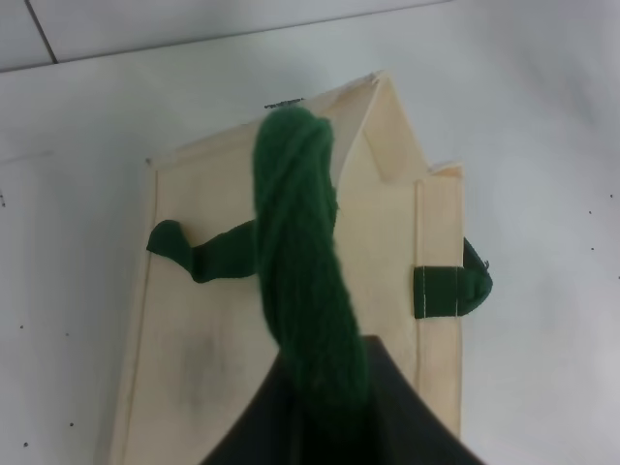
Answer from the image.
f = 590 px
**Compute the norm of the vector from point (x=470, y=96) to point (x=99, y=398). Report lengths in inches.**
16.5

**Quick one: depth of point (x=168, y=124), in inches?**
19.9

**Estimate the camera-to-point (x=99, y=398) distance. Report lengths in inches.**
17.8

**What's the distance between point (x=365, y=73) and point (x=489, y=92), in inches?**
4.8

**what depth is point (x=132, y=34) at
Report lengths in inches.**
19.5

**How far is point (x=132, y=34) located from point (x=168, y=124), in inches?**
3.1

